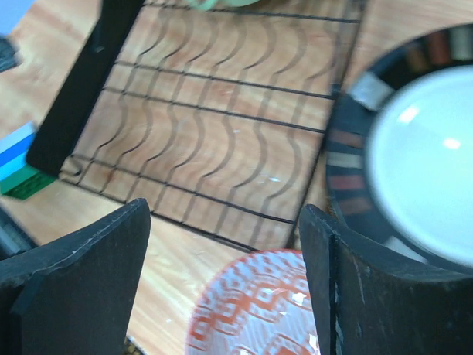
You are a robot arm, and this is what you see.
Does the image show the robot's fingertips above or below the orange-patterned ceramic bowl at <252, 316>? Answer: above
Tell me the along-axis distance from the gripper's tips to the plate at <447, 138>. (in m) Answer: approx. 0.103 m
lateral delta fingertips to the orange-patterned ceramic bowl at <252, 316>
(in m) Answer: 0.018 m right
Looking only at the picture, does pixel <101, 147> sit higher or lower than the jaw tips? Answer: higher
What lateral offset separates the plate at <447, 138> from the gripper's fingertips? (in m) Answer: 0.173 m right
